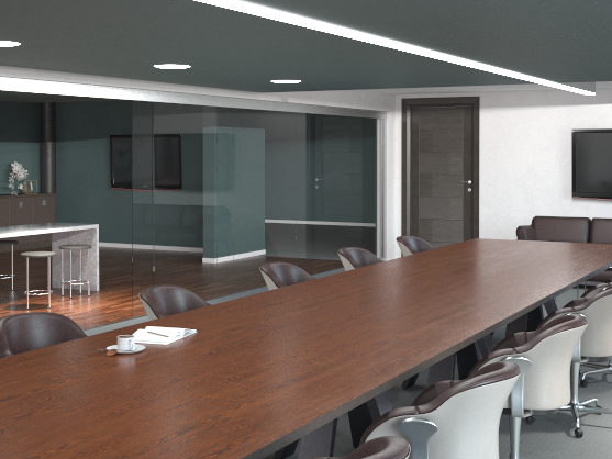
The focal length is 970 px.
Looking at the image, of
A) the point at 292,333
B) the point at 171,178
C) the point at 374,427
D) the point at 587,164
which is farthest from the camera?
the point at 587,164

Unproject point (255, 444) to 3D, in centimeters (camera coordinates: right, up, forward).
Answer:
(-13, -55, 254)

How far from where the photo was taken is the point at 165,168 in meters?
8.33

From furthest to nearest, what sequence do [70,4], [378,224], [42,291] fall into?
[378,224] → [42,291] → [70,4]

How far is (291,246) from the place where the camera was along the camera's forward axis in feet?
34.1

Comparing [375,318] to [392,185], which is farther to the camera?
[392,185]

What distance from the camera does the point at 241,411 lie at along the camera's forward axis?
2.85 metres

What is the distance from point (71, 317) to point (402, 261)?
11.1ft

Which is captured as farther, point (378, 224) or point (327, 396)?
point (378, 224)

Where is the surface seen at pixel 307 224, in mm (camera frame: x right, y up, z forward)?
(12, 57, 10695)

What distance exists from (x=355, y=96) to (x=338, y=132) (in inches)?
20.2

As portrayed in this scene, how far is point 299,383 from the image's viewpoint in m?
3.19

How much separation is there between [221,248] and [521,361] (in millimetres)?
5472

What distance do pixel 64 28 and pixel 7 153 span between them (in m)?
10.7

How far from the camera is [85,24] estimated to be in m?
4.35

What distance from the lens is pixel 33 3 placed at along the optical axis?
12.2 ft

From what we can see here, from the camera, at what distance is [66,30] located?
14.9ft

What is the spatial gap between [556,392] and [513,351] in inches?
10.1

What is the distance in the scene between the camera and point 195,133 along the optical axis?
871 cm

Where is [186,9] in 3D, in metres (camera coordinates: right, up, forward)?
(-0.48, 0.89, 3.88)

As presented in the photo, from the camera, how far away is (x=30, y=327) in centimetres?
420

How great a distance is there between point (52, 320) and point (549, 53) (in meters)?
3.22
